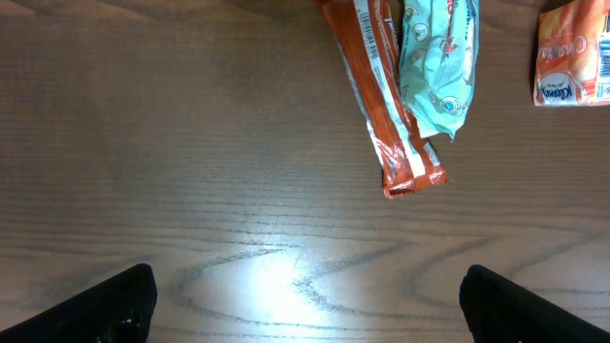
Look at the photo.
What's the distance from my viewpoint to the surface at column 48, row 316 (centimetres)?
6.4
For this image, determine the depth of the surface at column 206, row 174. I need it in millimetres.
249
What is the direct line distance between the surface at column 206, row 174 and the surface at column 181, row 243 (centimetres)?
6.2
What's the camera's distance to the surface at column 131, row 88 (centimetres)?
23.0
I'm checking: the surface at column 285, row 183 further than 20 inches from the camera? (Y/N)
N.
